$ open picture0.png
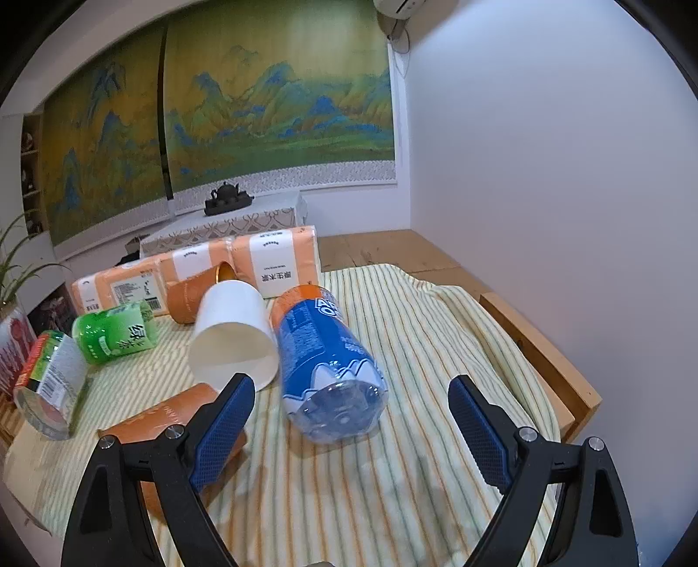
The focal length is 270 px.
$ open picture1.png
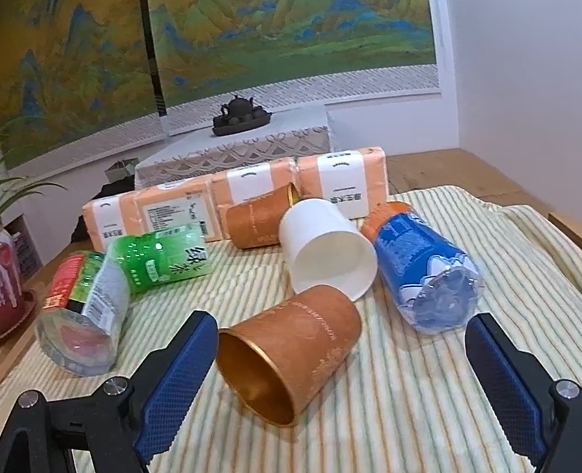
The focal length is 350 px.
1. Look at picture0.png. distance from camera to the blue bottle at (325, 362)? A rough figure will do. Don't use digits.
One hundred fifty-one millimetres
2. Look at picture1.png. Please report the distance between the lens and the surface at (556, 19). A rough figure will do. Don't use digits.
Six hundred forty-two millimetres
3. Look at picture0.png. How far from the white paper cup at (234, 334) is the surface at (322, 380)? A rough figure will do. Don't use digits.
Eighty-five millimetres
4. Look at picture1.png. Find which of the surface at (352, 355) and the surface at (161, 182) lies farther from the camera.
The surface at (161, 182)
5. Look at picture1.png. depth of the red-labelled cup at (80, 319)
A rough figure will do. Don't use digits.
Two hundred forty-two millimetres
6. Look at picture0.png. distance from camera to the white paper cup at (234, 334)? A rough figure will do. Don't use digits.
One hundred eighty-six millimetres
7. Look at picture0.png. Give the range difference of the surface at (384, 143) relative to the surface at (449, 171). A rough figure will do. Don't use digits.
Three hundred fifty-six millimetres
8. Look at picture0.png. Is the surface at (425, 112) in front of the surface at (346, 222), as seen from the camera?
Yes
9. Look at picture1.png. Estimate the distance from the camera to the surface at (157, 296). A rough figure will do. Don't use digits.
Three hundred seventy-four millimetres
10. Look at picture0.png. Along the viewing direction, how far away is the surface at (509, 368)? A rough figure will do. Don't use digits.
Two hundred twenty-eight millimetres
